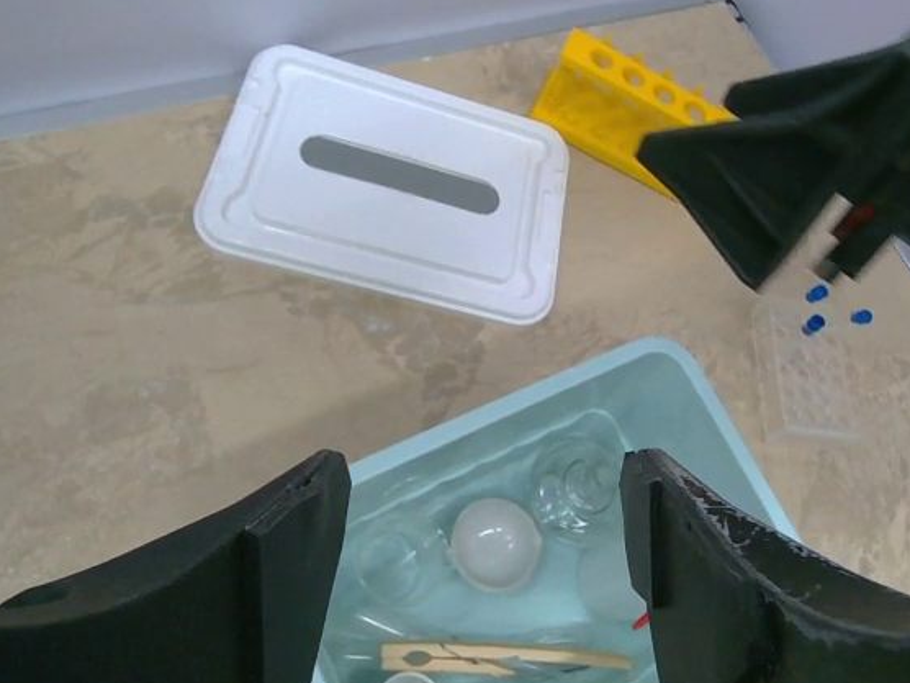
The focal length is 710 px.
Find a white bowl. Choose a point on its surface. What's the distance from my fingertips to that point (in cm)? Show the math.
Where the fingertips would meet: pixel (494, 466), depth ≈ 14.8 cm
White bowl: pixel (498, 544), depth ≈ 49.6 cm
Forward = object depth - fingertip depth = 49.6 - 14.8 = 34.8 cm
Right of the fingertips ≈ -1.5 cm
Down from the fingertips ≈ 11.4 cm
Straight-line distance = sqrt(forward^2 + right^2 + down^2) = sqrt(34.8^2 + (-1.5)^2 + 11.4^2) = 36.7 cm
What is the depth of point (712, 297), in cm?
67.3
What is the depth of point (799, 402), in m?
0.653
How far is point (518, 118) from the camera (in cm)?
66.2
